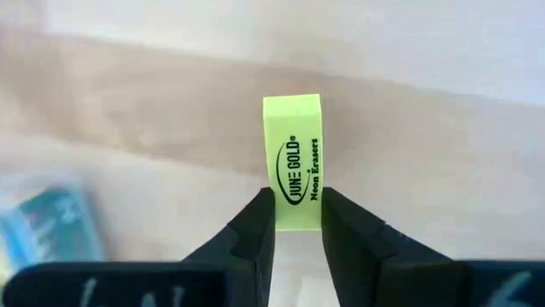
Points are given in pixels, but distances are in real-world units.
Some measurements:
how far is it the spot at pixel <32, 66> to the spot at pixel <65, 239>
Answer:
Approx. 83 mm
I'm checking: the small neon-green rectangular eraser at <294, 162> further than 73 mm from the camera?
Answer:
Yes
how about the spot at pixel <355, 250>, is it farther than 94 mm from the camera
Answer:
No
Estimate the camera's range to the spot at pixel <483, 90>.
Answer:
Approx. 111 mm
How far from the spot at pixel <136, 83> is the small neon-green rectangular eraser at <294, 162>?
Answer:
Approx. 76 mm
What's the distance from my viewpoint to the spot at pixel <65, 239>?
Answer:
Approx. 139 mm
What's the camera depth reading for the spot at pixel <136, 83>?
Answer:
Approx. 120 mm
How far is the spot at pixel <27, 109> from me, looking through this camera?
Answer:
Approx. 127 mm
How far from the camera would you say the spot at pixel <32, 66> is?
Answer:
Approx. 121 mm
